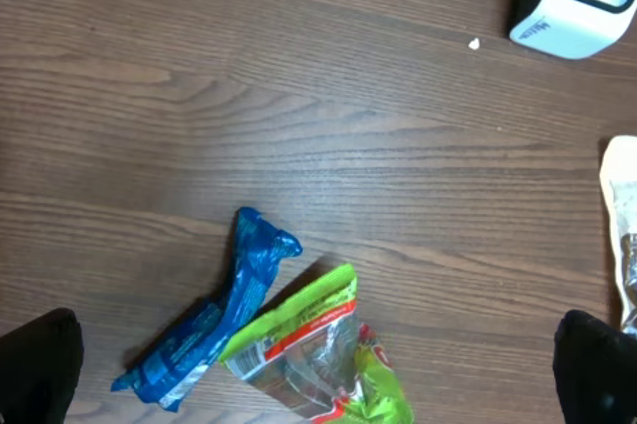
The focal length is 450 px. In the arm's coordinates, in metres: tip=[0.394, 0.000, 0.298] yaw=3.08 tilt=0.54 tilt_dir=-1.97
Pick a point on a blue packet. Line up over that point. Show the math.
Blue packet: at (163, 376)
Spot straight below the gripper: (245, 233)
Offset right in the image ≈ -0.060 m
Offset up in the image ≈ -0.108 m
Image right, in the arm's axes = (cos(yaw), sin(yaw)) = (cos(3.08), sin(3.08)) = (-0.998, 0.062)
Image up, in the arm's axes = (-sin(yaw), cos(yaw)) = (-0.062, -0.998)
Move = offset right · image right + offset up · image up = -0.060 · (-0.998, 0.062) + (-0.108) · (-0.062, -0.998) = (0.067, 0.104) m
Target = tip + move = (0.394, 0.000) + (0.067, 0.104) = (0.461, 0.104) m
Distance to move = √(0.067² + 0.104²) = 0.124 m
Lined up before the move (within 0.02 m)? 0.124 ≥ 0.02, so no
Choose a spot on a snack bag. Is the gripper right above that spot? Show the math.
Snack bag: at (304, 354)
Spot straight below the gripper: (245, 233)
Offset right in the image ≈ 0.046 m
Offset up in the image ≈ -0.091 m
Image right, in the arm's axes = (cos(yaw), sin(yaw)) = (cos(3.08), sin(3.08)) = (-0.998, 0.062)
Image up, in the arm's axes = (-sin(yaw), cos(yaw)) = (-0.062, -0.998)
Move = offset right · image right + offset up · image up = 0.046 · (-0.998, 0.062) + (-0.091) · (-0.062, -0.998) = (-0.040, 0.094) m
Target = tip + move = (0.394, 0.000) + (-0.040, 0.094) = (0.354, 0.094) m
Distance to move = √((-0.040)² + 0.094²) = 0.102 m
Lined up (within 0.02 m)? 0.102 ≥ 0.02, so no
